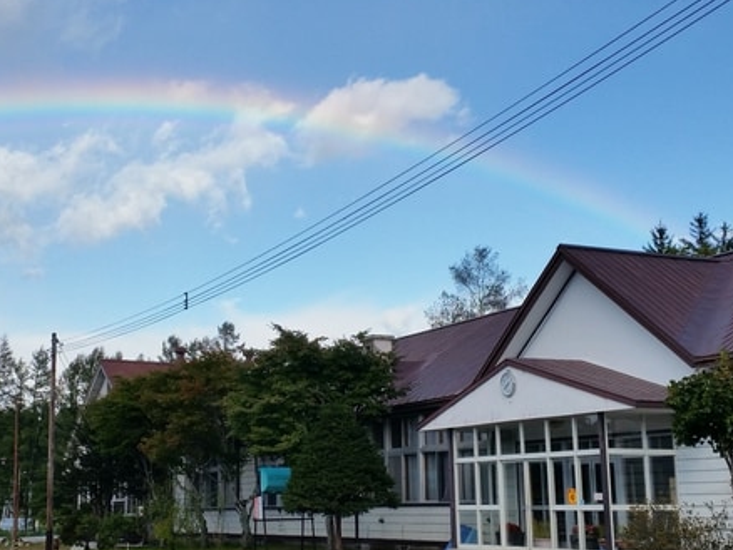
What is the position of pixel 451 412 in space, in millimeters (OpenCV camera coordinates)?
(1831, 3000, 23259)

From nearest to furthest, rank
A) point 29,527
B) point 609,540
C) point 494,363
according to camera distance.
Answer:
point 609,540, point 494,363, point 29,527

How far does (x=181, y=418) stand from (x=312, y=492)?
718cm

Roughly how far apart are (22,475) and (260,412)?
43.4 metres

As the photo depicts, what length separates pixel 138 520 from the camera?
38229 mm

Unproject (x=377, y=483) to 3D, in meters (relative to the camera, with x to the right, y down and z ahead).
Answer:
(0.25, 4.95, 25.05)

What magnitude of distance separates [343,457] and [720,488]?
9.17 m

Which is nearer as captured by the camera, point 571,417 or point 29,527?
point 571,417

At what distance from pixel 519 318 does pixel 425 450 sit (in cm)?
494

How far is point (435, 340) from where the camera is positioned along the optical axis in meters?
32.0

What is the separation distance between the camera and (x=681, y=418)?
14396mm

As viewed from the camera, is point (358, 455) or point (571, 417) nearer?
point (571, 417)

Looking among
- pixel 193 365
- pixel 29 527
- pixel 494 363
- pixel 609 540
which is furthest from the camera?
pixel 29 527

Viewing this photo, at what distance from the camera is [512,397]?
21.4 m

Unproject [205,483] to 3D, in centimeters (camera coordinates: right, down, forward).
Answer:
(-579, 751, 3754)

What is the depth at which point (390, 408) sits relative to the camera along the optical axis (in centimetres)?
2764

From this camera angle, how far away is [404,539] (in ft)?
87.1

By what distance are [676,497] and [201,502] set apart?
59.0 ft

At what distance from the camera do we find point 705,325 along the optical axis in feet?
66.8

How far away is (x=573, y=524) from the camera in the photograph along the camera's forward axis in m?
20.2

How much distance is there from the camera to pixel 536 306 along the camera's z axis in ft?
78.0

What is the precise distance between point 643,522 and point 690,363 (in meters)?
4.88

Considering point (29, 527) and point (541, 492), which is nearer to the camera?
point (541, 492)
